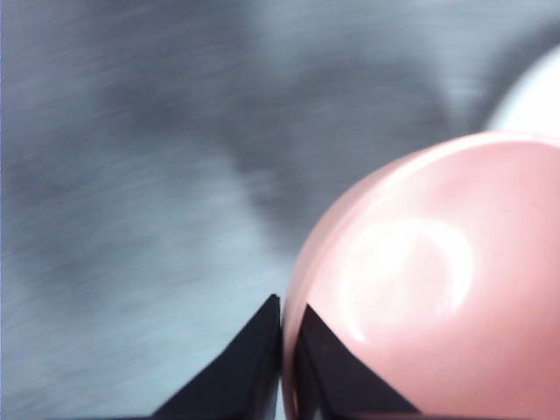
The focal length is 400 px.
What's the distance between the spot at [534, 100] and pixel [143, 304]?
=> Just about 0.237m.
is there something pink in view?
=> Yes, there is.
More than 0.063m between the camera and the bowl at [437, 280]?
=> yes
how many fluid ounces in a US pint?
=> There are 16 US fluid ounces in a US pint.
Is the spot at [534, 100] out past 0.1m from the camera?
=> yes
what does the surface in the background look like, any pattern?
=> It's a blurry grey-blue surface with rows of lighter smudges and darker patches.
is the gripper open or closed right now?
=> The dark tips at the bottom edge look nearly closed, with the pink rim between them.
